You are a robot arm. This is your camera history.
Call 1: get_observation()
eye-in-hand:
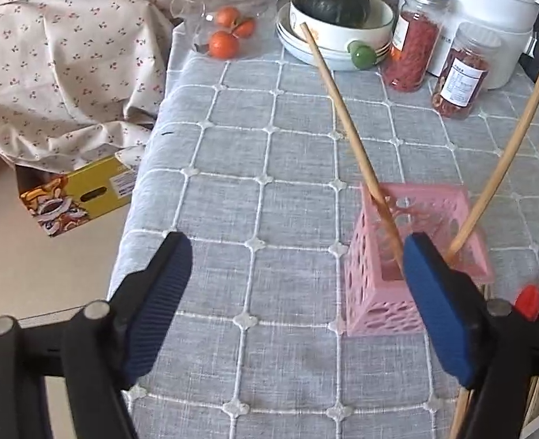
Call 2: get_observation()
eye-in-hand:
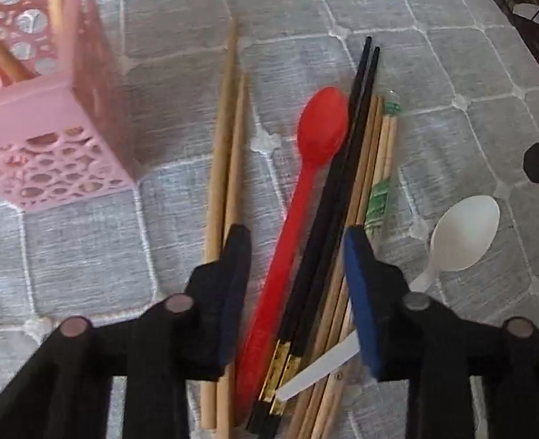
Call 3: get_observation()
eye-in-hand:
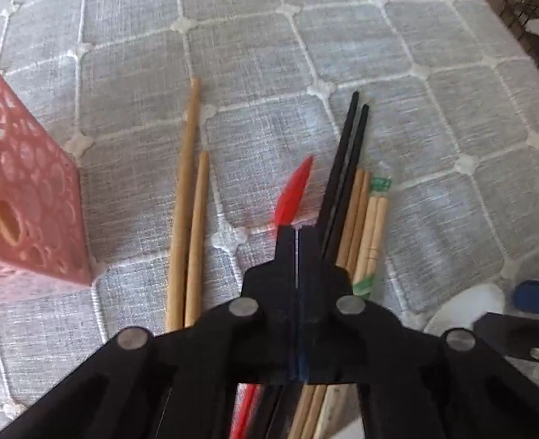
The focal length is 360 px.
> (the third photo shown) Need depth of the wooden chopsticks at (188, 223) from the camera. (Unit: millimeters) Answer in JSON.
{"value_mm": 166}
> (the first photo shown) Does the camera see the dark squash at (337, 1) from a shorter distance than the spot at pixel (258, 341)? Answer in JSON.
{"value": false}
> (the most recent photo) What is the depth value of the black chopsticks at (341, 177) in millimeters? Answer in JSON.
{"value_mm": 178}
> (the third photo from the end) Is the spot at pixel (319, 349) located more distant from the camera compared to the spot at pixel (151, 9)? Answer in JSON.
{"value": false}
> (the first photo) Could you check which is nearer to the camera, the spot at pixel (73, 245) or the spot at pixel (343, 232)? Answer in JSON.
{"value": "spot at pixel (343, 232)"}
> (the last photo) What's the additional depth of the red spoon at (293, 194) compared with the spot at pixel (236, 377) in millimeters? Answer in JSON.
{"value_mm": 92}
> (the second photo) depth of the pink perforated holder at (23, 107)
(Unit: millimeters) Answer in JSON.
{"value_mm": 81}
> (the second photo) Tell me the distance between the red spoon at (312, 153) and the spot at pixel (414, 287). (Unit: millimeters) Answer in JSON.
{"value_mm": 93}
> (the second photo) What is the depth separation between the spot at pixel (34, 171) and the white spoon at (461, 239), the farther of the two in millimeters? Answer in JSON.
{"value_mm": 64}
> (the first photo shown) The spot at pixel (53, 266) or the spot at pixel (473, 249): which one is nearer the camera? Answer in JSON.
{"value": "spot at pixel (473, 249)"}
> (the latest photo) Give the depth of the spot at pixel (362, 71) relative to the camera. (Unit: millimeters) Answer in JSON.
{"value_mm": 199}
